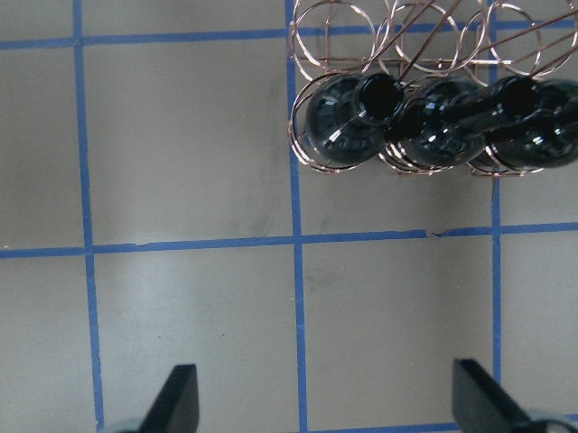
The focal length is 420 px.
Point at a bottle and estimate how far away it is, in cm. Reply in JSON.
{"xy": [354, 108], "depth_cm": 24.2}
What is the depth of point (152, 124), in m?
0.482
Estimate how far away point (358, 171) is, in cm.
49.0
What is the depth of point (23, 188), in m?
0.483
